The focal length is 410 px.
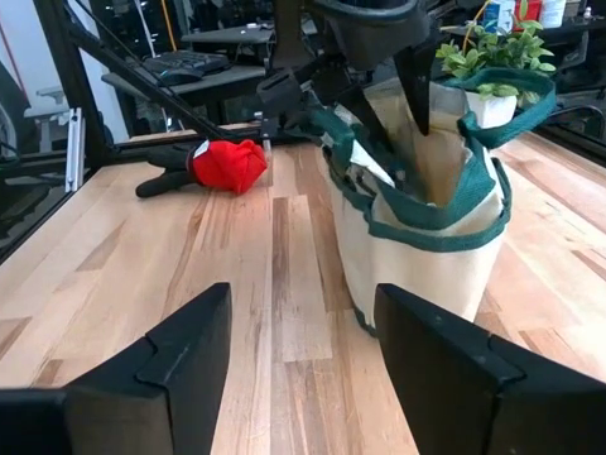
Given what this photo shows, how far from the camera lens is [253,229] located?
0.473m

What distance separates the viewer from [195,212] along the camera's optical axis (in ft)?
1.722

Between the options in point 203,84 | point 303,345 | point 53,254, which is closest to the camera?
point 303,345

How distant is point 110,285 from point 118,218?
6.56 inches

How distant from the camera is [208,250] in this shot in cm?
43.7

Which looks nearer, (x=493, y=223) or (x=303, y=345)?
(x=493, y=223)

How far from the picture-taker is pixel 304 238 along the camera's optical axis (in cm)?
44.5

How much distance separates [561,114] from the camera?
66.8 centimetres

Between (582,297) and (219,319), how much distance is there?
0.340 meters

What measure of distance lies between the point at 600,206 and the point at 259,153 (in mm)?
406

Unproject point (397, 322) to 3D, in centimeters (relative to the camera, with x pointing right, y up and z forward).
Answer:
(2.1, -2.1, 9.4)

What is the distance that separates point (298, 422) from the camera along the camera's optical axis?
0.817 feet

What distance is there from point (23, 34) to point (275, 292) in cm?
340.6

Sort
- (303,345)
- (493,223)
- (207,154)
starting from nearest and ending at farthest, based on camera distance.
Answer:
1. (493,223)
2. (303,345)
3. (207,154)

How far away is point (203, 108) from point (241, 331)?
0.950 m

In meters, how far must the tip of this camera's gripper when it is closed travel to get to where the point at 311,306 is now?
0.238

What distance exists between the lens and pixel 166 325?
0.257ft

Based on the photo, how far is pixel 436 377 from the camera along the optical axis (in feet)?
0.255

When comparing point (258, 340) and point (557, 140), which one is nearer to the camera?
point (258, 340)

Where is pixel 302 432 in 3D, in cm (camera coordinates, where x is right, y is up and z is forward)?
(-0.1, -12.2, 24.3)

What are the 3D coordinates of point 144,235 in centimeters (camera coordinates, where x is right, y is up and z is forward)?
(-19.3, -1.0, 48.5)

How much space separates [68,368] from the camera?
30.0 cm

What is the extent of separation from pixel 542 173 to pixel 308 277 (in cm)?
35.1

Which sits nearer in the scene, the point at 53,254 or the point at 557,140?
the point at 53,254

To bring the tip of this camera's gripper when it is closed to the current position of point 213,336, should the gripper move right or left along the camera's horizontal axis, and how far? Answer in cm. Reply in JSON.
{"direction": "left", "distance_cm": 2.0}

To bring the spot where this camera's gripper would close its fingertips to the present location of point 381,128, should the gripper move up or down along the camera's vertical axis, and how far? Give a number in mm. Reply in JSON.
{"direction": "up", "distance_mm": 96}

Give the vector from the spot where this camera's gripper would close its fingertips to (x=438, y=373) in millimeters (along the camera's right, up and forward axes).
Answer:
(23, -8, -32)
